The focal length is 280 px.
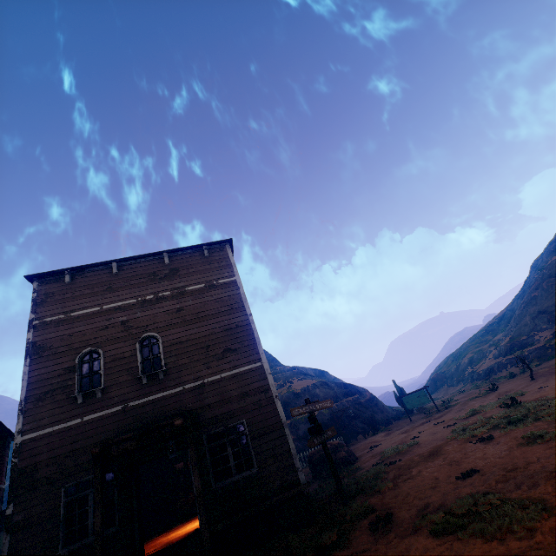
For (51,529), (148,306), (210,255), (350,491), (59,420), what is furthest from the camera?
(210,255)

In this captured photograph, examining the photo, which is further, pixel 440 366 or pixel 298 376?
pixel 440 366

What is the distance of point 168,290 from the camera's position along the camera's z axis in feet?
38.9

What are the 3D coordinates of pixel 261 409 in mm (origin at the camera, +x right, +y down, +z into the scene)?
(-563, 4609, 9734)

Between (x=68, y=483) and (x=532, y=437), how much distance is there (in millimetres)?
13722

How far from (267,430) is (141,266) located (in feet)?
28.1

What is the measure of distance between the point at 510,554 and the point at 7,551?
442 inches

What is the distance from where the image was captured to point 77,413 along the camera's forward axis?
9.02m

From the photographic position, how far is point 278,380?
41.2m

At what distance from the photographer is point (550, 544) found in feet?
12.7

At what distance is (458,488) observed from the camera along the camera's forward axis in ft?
22.7

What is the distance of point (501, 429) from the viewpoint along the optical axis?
10.6m

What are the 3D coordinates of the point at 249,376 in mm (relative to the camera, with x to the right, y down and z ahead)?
(-1045, 3649, 10289)

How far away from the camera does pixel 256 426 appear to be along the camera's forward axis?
9.44 m

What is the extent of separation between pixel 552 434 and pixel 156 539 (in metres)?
13.2

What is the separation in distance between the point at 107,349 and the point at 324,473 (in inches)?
476

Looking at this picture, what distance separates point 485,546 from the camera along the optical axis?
429cm

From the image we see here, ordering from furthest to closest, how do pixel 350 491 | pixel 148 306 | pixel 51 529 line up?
pixel 148 306
pixel 350 491
pixel 51 529

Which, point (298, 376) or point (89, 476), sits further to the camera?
point (298, 376)

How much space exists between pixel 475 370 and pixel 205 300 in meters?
45.4

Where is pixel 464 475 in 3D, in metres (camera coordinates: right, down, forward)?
(5.07, 5.38, 7.57)

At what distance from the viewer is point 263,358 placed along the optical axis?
10703mm

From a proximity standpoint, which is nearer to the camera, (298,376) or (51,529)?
(51,529)
